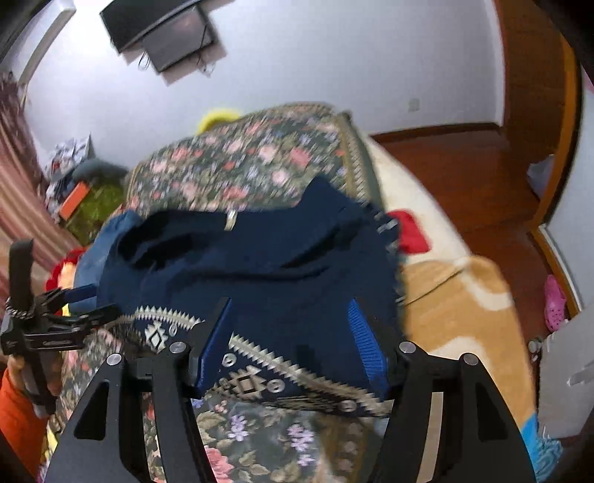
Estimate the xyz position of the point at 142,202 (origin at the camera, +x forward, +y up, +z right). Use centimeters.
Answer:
(54.5, 12.2, -41.9)

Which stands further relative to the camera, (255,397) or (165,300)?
(165,300)

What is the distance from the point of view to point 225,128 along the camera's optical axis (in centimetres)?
66.3

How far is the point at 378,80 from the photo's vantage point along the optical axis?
1.047 m

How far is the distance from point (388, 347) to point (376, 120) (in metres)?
1.556

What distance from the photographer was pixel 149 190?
1.826 feet

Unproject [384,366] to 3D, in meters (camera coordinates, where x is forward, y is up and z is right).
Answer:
(0.068, -0.042, 0.033)

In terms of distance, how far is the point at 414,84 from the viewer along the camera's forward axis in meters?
1.034

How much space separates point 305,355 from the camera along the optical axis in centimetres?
17.0

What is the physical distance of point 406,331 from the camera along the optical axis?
192 mm

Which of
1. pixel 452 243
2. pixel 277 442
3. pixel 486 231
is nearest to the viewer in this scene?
pixel 277 442

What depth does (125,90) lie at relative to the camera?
93.2 cm

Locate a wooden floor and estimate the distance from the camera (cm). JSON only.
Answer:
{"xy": [464, 175], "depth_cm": 98.3}

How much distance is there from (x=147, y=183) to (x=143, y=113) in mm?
1017

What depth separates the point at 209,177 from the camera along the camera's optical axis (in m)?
0.545

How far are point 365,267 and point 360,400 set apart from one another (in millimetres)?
122

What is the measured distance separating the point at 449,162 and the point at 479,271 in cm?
126.0

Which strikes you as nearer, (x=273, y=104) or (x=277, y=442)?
(x=277, y=442)
